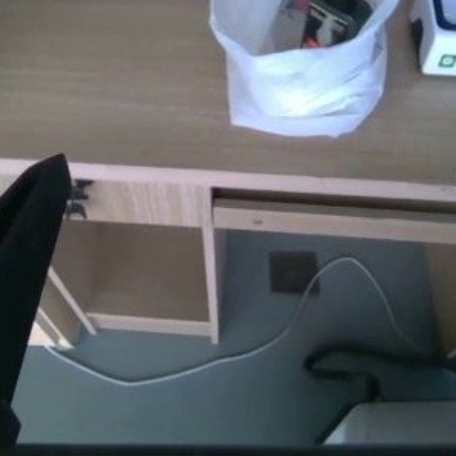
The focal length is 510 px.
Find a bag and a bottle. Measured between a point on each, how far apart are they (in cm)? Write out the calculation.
Bag: pixel (305, 91), depth ≈ 46.7 cm
Bottle: pixel (340, 11), depth ≈ 49.7 cm
Gap across the image ≈ 9.3 cm
Depth gap = 49.7 - 46.7 = 3.0 cm
Straight-line distance = sqrt(gap across the image^2 + depth gap^2) = sqrt(9.3^2 + 3.0^2) = 9.8 cm
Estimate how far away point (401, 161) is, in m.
0.512
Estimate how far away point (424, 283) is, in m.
1.155
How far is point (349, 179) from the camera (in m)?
0.500
